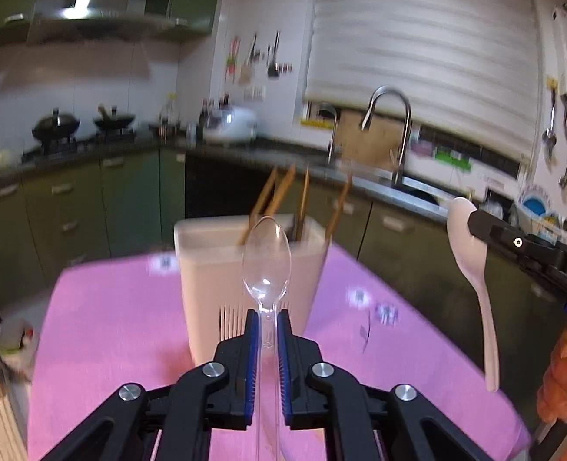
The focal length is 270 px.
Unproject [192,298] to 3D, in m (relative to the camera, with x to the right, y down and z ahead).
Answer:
(-0.078, 0.058, 0.217)

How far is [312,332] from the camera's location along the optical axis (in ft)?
1.15

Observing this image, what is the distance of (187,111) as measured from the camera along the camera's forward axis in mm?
1900

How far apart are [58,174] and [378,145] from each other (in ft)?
5.42

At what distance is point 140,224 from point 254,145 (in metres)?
0.87

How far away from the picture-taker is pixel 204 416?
0.186ft

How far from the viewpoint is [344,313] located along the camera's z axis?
397 mm

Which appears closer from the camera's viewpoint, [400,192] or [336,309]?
[336,309]

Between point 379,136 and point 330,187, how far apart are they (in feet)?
1.96

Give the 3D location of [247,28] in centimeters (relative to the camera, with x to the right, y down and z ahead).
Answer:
(-22.2, -145.9, 151.1)

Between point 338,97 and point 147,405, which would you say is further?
point 338,97

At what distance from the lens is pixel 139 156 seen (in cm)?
137.7

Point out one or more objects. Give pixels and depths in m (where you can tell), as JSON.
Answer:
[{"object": "pink cloth", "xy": [117, 338], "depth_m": 0.277}, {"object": "clear plastic spoon", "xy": [266, 264]}, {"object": "tall faucet", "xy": [407, 127], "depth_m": 1.079}, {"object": "white utensil holder", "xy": [203, 298], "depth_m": 0.220}, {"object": "white ceramic spoon", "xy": [471, 255], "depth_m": 0.155}]

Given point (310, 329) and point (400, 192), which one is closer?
point (310, 329)

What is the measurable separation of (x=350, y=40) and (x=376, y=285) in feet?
4.85

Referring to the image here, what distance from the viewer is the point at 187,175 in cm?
138.9

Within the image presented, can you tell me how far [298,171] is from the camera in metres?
1.00

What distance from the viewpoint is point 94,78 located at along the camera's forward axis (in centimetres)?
131.3
